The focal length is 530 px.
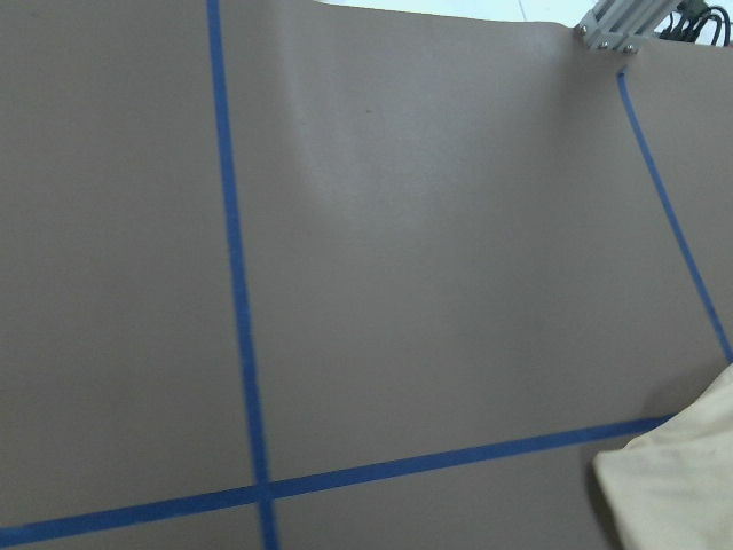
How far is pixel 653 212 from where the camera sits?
0.491m

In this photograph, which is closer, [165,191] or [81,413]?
[81,413]

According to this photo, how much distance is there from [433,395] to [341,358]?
70 mm

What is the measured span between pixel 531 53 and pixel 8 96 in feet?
1.492

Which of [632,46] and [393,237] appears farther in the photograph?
[632,46]

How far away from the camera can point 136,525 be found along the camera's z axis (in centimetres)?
30.1

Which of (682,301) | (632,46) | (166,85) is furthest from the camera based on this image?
(632,46)

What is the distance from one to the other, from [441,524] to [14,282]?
310mm

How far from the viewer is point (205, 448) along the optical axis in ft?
1.065

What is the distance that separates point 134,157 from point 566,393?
1.182ft

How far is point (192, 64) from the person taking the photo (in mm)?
423

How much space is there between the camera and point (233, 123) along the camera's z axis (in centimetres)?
41.3

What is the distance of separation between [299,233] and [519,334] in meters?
0.183

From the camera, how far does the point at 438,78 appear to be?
19.04 inches

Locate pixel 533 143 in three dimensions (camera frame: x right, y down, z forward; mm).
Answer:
(151, -122, 484)

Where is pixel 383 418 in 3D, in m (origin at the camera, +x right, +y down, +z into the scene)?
(0.011, 0.094, 0.358)

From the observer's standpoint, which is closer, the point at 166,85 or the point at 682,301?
the point at 166,85

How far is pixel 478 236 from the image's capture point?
43.2cm

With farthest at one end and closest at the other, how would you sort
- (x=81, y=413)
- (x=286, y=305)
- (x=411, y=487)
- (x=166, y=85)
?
(x=166, y=85) → (x=286, y=305) → (x=411, y=487) → (x=81, y=413)

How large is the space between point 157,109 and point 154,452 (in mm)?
247

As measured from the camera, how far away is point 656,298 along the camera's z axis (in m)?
0.453

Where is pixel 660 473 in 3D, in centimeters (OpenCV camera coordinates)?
(21.4, 14.3, 38.8)

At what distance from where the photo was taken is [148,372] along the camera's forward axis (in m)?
0.332
